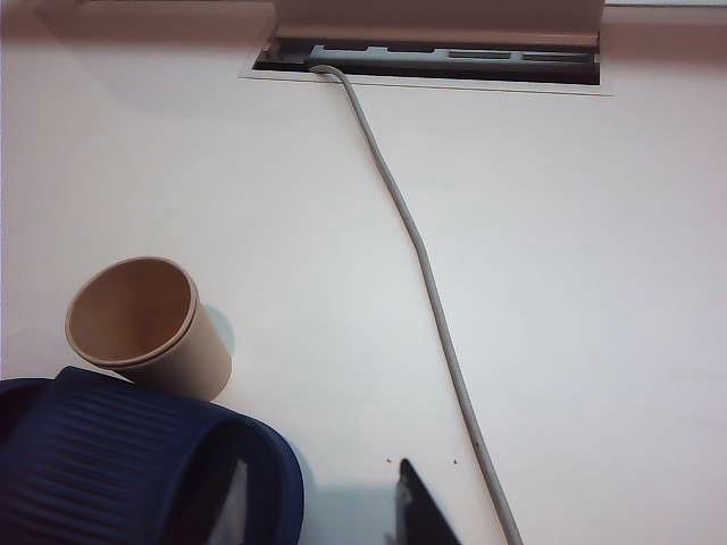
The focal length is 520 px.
> Which is nearer in depth, the point at (433, 136) or the tan paper cup located at (149, 324)?
Closer: the tan paper cup located at (149, 324)
> Which is farther from the spot the photo was taken from, the point at (44, 408) or the point at (533, 340)?
The point at (533, 340), I'd say.
> distance from camera to the point at (440, 384)? Answer in mm.
Somewhere near 360 mm.
> Estimate the true distance between the point at (433, 136) and the tan paper cup located at (149, 324). Answer in mm.
About 306 mm, straight-line.
> The point at (163, 237) — depth? Answer in mm.
The depth is 467 mm.
> How far is the point at (665, 392) from where the picture was taken? Answer in mm.
The depth is 340 mm.
> Quick one: depth of the point at (408, 258)? Answer in mm.
That's 423 mm.
